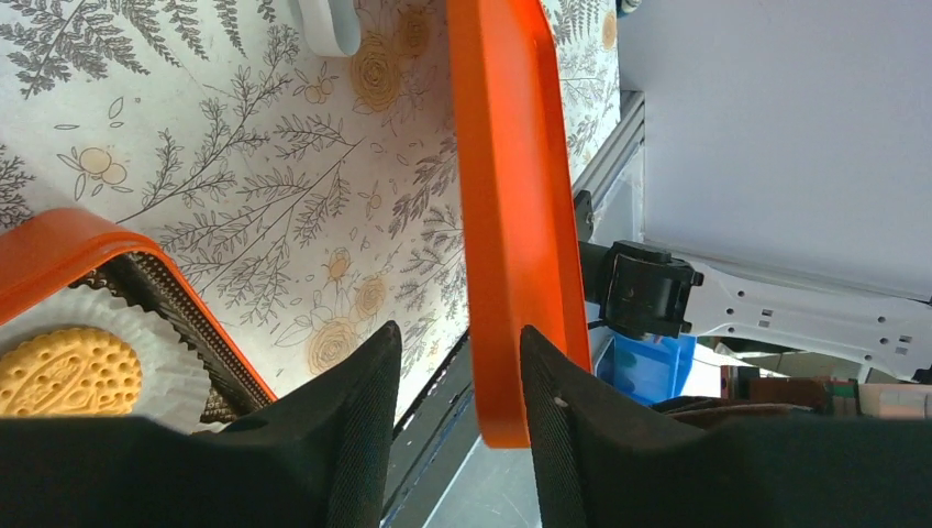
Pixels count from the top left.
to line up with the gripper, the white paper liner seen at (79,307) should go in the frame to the right.
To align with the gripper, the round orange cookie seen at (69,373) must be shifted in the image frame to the right.
